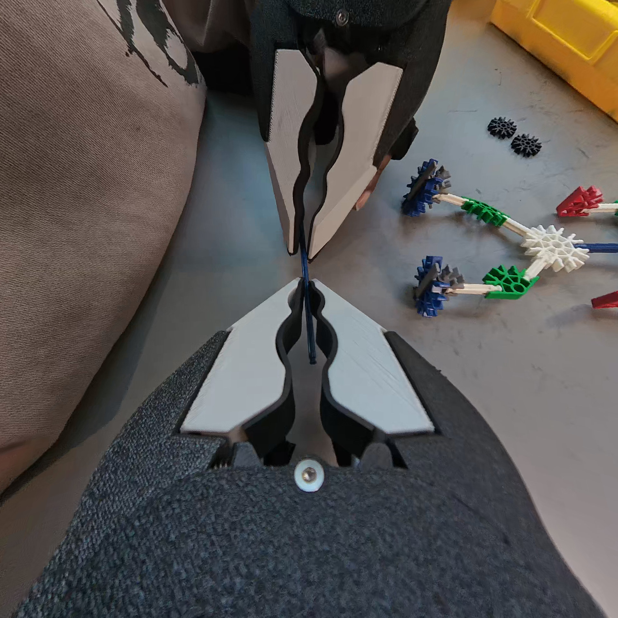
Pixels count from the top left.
the surface at column 422, row 170 distance from lens (millimetres): 186
distance between the surface at column 286, row 278 and the surface at column 45, row 533 (millimetres): 195
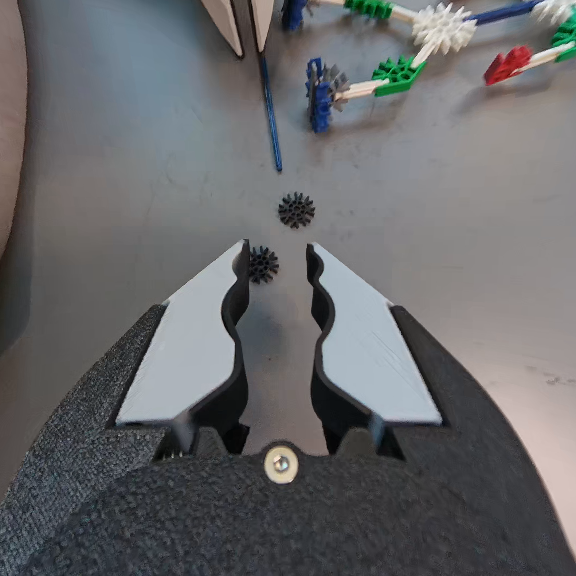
the surface at column 71, row 216 distance from lens (millimetres): 184
distance between the surface at column 284, row 11 and the surface at column 74, row 62 (millimetres): 150
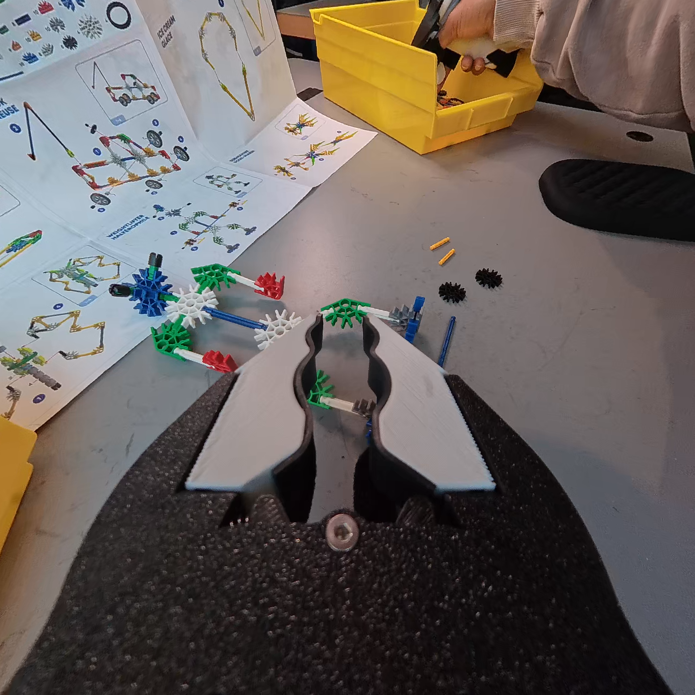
the surface at column 598, row 54 distance from lens (millimetres): 308
distance between the surface at column 598, row 54 and the surface at column 338, row 368 (millimetres): 433
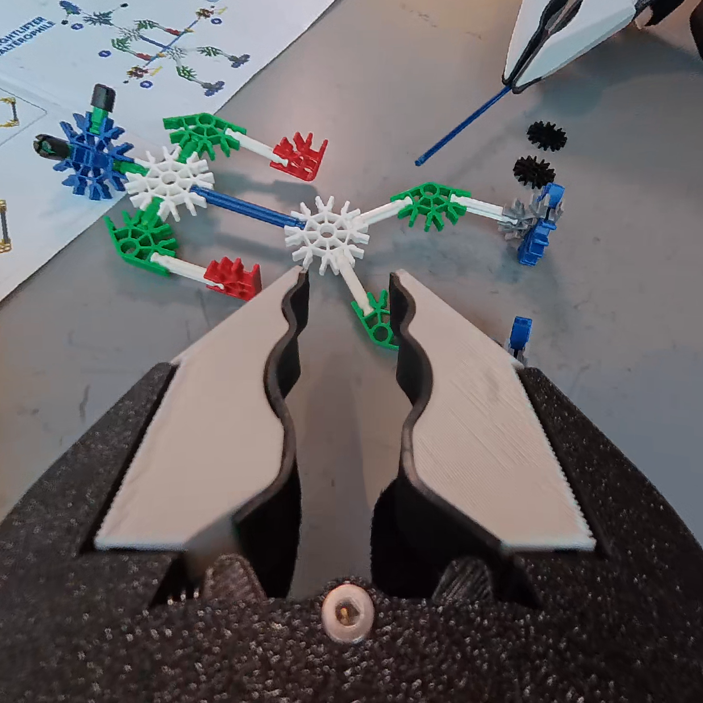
the surface at column 631, row 83 distance from lens (millimetres): 300
distance between the surface at column 406, row 185 and the surface at column 367, row 530 (millimetres): 171
